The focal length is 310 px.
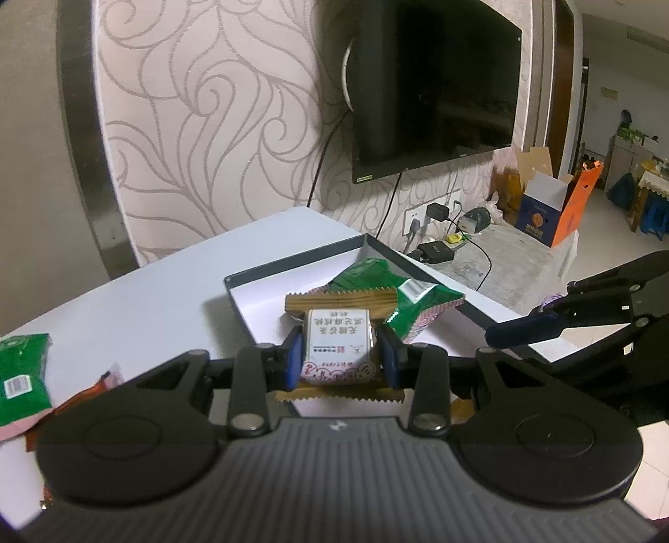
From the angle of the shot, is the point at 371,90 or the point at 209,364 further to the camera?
the point at 371,90

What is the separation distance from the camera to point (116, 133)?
1.172 ft

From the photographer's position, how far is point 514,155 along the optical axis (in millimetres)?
1378

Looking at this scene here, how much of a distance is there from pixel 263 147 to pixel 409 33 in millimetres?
407

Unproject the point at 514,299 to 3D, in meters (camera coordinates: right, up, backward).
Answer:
(0.543, -0.126, -0.841)

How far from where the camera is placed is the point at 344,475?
0.044 meters

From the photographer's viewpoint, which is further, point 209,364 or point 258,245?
point 258,245

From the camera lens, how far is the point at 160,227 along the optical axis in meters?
0.478

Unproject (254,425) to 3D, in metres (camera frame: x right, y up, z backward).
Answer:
(-0.018, -0.036, -0.058)

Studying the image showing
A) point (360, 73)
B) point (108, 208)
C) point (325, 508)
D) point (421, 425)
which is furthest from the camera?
point (360, 73)

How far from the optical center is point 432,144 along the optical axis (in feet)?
2.440

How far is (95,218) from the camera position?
34.3 cm

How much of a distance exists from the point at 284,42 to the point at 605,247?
118.52 inches

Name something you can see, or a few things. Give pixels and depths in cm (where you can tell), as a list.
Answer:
- orange wrapper [89, 394]
- small square snack pack [336, 343]: 13.3 cm

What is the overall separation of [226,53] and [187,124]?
0.461 feet

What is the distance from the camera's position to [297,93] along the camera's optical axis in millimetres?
538

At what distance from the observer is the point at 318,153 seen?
636mm

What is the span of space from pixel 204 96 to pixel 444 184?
2.745 ft
